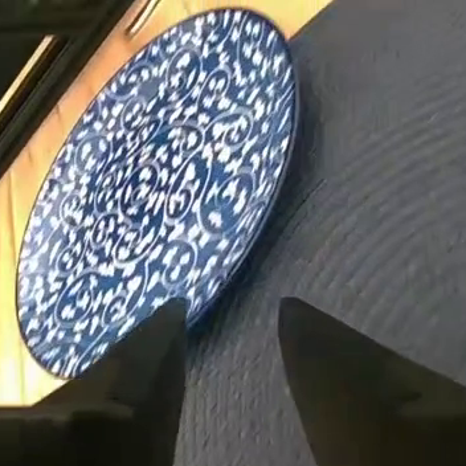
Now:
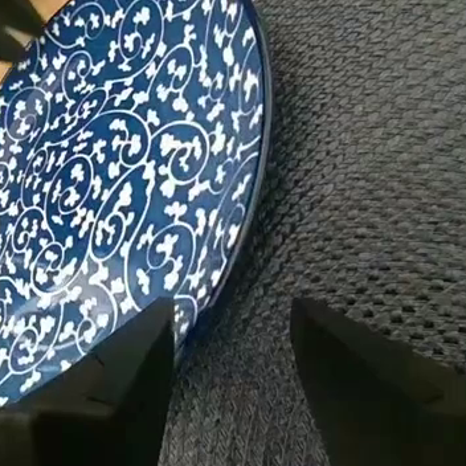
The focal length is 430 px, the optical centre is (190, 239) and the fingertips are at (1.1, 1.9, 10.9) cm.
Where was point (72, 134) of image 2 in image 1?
[135, 153]
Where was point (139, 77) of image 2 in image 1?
[187, 101]
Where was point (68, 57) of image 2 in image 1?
[124, 105]
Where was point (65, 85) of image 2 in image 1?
[124, 124]
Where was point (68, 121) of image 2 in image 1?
[130, 146]
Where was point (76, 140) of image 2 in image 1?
[139, 155]
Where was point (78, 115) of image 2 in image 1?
[138, 140]
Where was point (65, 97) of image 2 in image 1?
[124, 132]
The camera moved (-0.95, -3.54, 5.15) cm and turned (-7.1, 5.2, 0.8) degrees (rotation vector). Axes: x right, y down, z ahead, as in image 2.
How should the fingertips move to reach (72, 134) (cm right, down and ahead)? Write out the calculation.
In image 1: (135, 153)
Lens distortion: small
With the camera's turn undone = (135, 153) rotated by (7.1, -5.2, -0.8) degrees = (90, 95)
Parallax in y = 95 - 134 = -39 px
Pixels from centre = 95 - 239 = -144 px
Depth = (focal length * move down - pixels from centre * move ahead) / parallax = (430 * (-3.54) - (-144) * 5.15) / (-39) = (-1522.2 - (-741.6)) / (-39) = -780.6 / (-39) = 20.0 cm
Right of the camera = (x - centre x) * depth / focal length = (72 - 190) * 20.0 / 430 = -5.5 cm
Down from the camera = (y - centre y) * depth / focal length = (134 - 239) * 20.0 / 430 = -4.9 cm
Offset = (right, down, depth) - fingertips = (-5.5, -4.9, 20.0) - (1.1, 1.9, 10.9) = (-6.6, -6.8, 9.1) cm
Between the fingers? no
